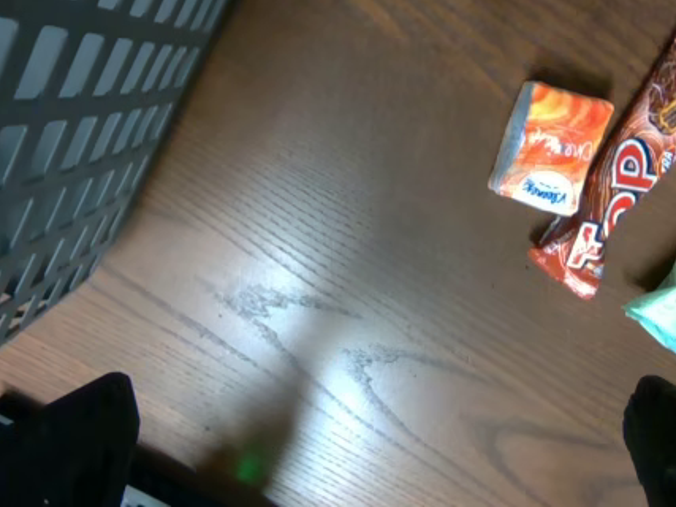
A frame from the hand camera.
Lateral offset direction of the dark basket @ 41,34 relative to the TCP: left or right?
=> left
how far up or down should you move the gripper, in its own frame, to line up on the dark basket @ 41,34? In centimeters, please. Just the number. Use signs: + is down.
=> -5
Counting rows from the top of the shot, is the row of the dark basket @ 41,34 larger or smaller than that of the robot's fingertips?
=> Smaller
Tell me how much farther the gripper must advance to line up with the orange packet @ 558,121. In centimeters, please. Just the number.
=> 23
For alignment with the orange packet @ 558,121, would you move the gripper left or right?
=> right
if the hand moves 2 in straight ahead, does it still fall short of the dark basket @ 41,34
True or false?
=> True
